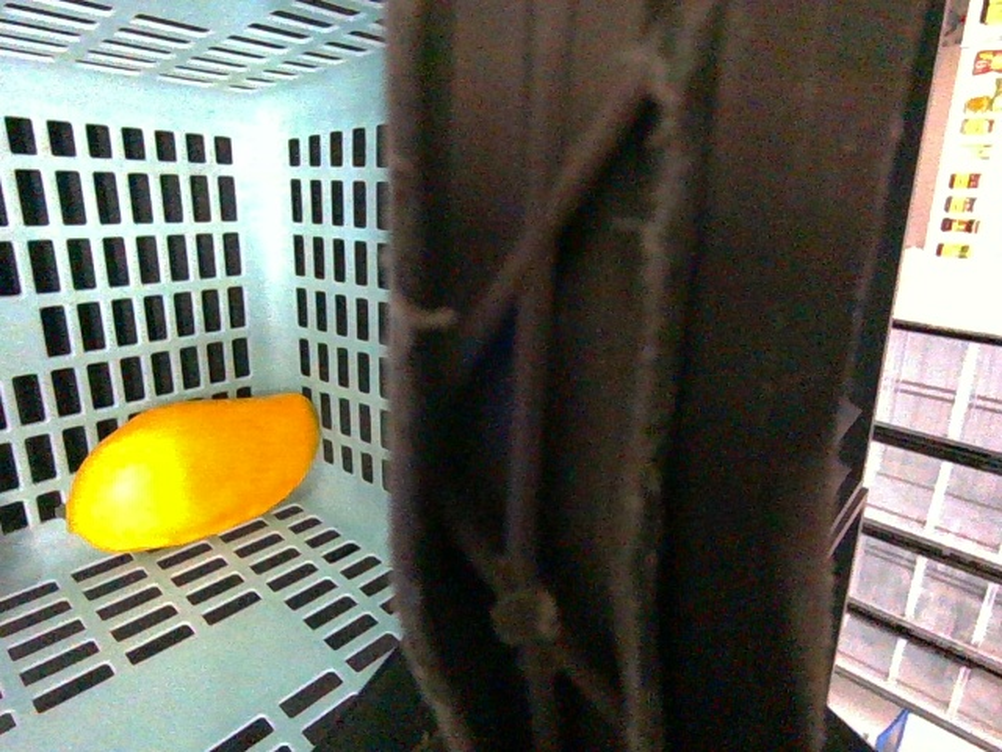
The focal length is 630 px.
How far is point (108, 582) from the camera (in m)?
0.271
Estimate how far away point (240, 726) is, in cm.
21.1
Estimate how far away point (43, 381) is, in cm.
25.7
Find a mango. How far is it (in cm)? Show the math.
Pixel: (188, 472)
Edge pixels: (181, 401), (202, 539)
Apparent size = sqrt((202 - 181)**2 + (539 - 401)**2) = 140 px
Physical size ~ 6.4 cm
Distance = focal length * physical size / apparent size = 630 * 6.4 / 140 = 28.8 cm
